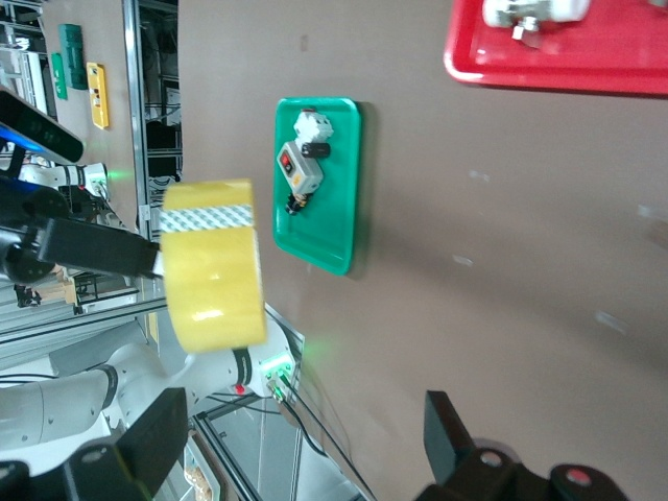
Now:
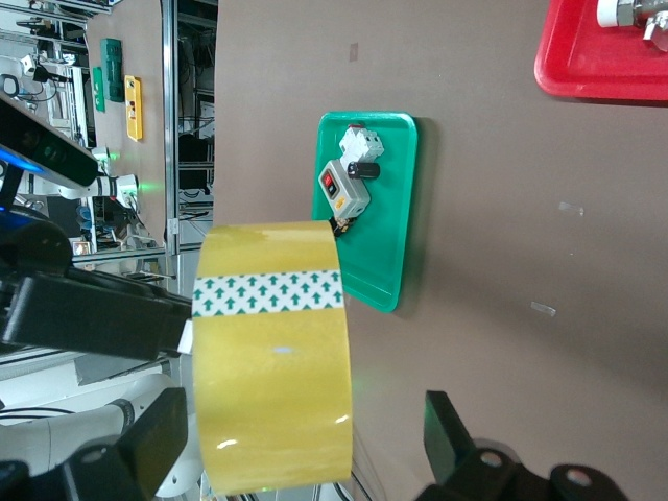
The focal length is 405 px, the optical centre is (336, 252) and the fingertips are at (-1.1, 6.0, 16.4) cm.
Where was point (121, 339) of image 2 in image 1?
[114, 261]
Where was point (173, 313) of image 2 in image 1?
[149, 247]
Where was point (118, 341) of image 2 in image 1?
[112, 262]
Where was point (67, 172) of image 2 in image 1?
[61, 152]
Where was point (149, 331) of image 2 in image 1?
[133, 256]
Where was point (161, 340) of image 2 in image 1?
[141, 263]
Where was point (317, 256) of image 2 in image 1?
[240, 195]
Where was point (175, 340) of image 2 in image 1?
[151, 265]
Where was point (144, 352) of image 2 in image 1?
[130, 270]
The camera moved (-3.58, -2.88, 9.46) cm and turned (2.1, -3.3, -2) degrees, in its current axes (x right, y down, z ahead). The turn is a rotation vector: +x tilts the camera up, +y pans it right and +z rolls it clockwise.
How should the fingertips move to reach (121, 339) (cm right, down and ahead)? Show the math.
Same point in image 1: (114, 261)
Lens distortion: small
With the camera's turn undone = (114, 261) rotated by (-2.1, 3.3, 2) degrees = (143, 268)
Parallax in y = 268 − 339 = -71 px
Pixels from centre = 268 − 252 = 16 px
Depth = (focal length × move down − pixels from centre × move ahead) / parallax = (405 × (-2.88) − 16 × 9.46) / (-71) = (-1166.4 − 151.36) / (-71) = -1317.76 / (-71) = 18.6 cm
Right of the camera ≈ -10.0 cm
Down from the camera ≈ 4.1 cm
Offset = (right, down, depth) − fingertips = (-10.0, 4.1, 18.6) − (-1.1, 6.0, 16.4) = (-8.9, -1.9, 2.2) cm
If I closed now, would that point be between the fingertips? no
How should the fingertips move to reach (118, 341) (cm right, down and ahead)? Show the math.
Same point in image 1: (112, 262)
Lens distortion: small
With the camera's turn undone = (112, 262) rotated by (-2.1, 3.3, 2) degrees = (141, 269)
Parallax in y = 269 − 341 = -72 px
Pixels from centre = 269 − 252 = 17 px
Depth = (focal length × move down − pixels from centre × move ahead) / parallax = (405 × (-2.88) − 17 × 9.46) / (-72) = (-1166.4 − 160.82) / (-72) = -1327.22 / (-72) = 18.4 cm
Right of the camera = (x − centre x) × depth / focal length = (118 − 336) × 18.4 / 405 = -9.9 cm
Down from the camera = (y − centre y) × depth / focal length = (341 − 252) × 18.4 / 405 = 4.0 cm
Offset = (right, down, depth) − fingertips = (-9.9, 4.0, 18.4) − (-1.1, 6.0, 16.4) = (-8.8, -2.0, 2.0) cm
If I closed now, would that point be between the fingertips? no
